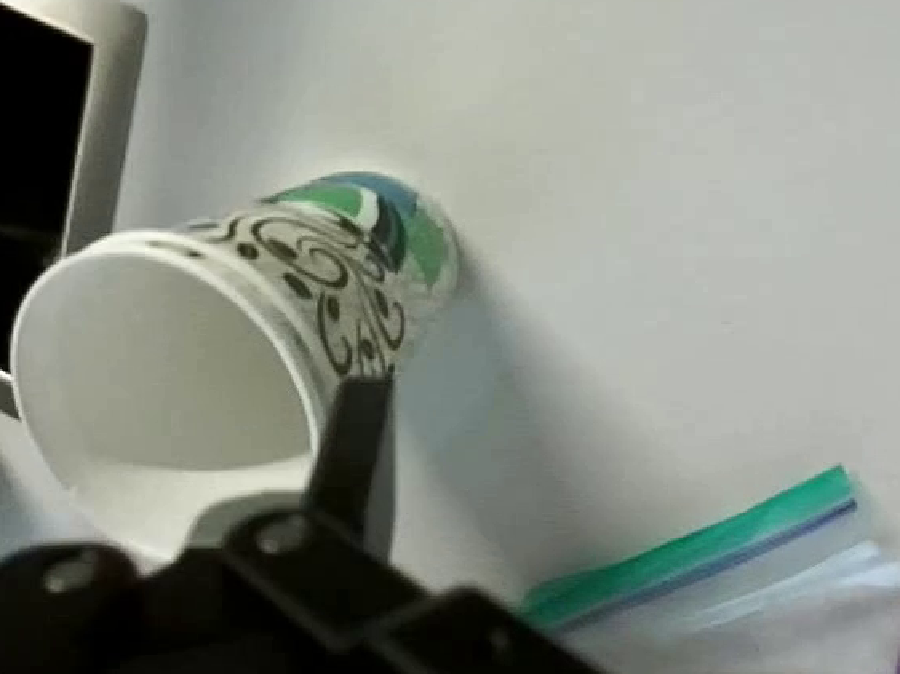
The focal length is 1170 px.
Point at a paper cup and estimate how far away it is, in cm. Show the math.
Location: (197, 329)
Endpoints: (38, 447), (453, 240)
Size in pixels = √((453 - 38)² + (447 - 240)²) = 464 px
Real size ≈ 13.6 cm
Distance = focal length × real size / size in pixels = 1170 × 13.6 / 464 = 34.3 cm
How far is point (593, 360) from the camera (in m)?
0.381
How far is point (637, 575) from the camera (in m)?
0.404
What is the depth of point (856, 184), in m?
0.331
